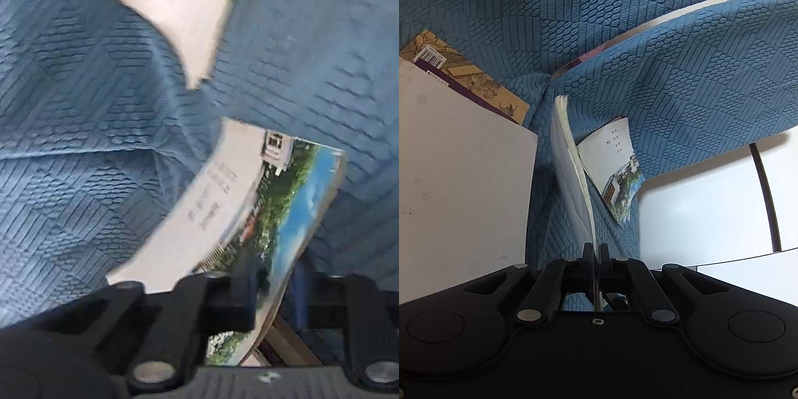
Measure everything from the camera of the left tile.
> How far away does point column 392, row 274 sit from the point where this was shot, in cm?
roughly 18.2cm
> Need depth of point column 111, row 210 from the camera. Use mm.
roughly 518mm
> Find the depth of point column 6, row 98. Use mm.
roughly 374mm
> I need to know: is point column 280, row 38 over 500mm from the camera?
no
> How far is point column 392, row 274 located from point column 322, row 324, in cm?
roughly 11.2cm
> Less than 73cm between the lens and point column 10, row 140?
yes
